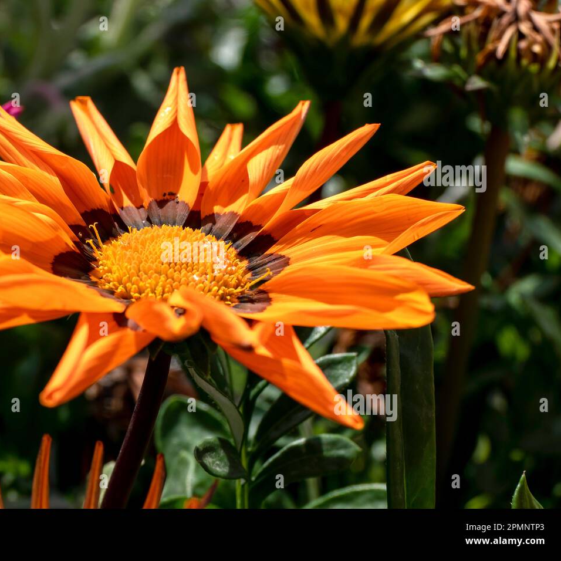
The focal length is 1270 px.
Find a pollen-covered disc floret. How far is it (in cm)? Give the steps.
Position in the image: (169, 264)
Opposite edges: (96, 260), (260, 279)
Apparent size = sqrt((260 - 96)^2 + (279 - 260)^2) = 165 px
Physical size: about 2.2 cm
Distance = focal length * physical size / apparent size = 1270 * 2.2 / 165 = 16.9 cm
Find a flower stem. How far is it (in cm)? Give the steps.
Position in the image: (470, 298)
Opposite edges: (436, 487), (500, 127)
Apparent size = sqrt((500 - 436)^2 + (487 - 127)^2) = 366 px
Physical size: about 6.2 cm
Distance = focal length * physical size / apparent size = 1270 * 6.2 / 366 = 21.5 cm
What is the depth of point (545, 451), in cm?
21.9
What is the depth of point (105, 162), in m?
0.180
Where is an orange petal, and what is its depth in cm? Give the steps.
Position in the image: (308, 210)
Opposite edges: (235, 230), (432, 165)
Apparent size = sqrt((432 - 235)^2 + (230 - 165)^2) = 207 px
Physical size: about 2.8 cm
Distance = focal length * physical size / apparent size = 1270 * 2.8 / 207 = 17.2 cm
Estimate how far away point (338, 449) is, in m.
0.171
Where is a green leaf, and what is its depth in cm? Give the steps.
Position in the image: (411, 420)
Opposite edges: (410, 330), (411, 507)
Apparent size = sqrt((411 - 410)^2 + (507 - 330)^2) = 177 px
Physical size: about 2.3 cm
Distance = focal length * physical size / apparent size = 1270 * 2.3 / 177 = 16.5 cm
